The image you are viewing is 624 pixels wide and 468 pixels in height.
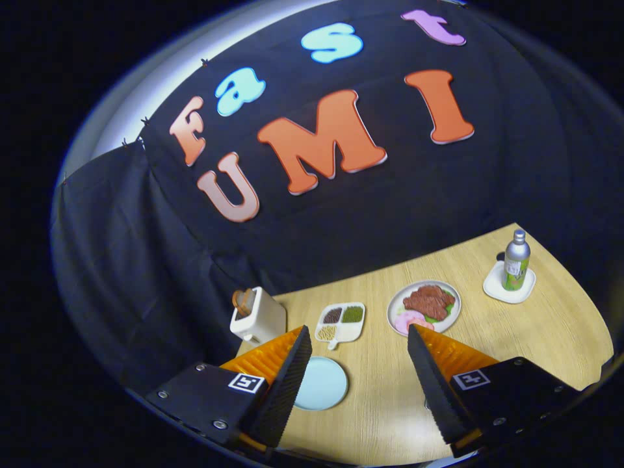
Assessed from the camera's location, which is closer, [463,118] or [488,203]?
[463,118]

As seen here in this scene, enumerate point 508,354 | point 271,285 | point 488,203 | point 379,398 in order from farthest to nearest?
1. point 271,285
2. point 488,203
3. point 379,398
4. point 508,354

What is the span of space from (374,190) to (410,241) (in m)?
0.262

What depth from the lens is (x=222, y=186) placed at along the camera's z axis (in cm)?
80.1

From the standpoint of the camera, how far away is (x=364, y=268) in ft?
2.794

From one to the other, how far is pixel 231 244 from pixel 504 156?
1191 mm

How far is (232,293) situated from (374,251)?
836 mm

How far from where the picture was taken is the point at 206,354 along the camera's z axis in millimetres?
949

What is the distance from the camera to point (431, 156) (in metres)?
0.519

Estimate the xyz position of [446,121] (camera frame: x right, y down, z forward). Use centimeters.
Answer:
(35.8, -38.2, 43.8)

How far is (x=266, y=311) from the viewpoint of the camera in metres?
0.652

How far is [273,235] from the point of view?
88.2 cm

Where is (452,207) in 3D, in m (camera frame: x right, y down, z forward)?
(0.456, -0.110, 0.590)

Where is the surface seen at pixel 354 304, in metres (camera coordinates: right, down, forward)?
(0.128, 0.258, 0.634)

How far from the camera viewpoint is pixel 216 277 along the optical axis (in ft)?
3.552

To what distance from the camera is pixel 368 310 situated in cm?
59.3

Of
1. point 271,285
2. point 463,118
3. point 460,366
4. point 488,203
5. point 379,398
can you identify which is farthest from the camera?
point 271,285

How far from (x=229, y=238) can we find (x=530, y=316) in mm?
1155

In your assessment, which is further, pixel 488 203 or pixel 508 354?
pixel 488 203

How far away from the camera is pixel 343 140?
0.571 m

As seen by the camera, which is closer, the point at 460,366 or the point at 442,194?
the point at 460,366

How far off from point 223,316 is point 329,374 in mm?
876

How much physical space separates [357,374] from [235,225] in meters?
0.796
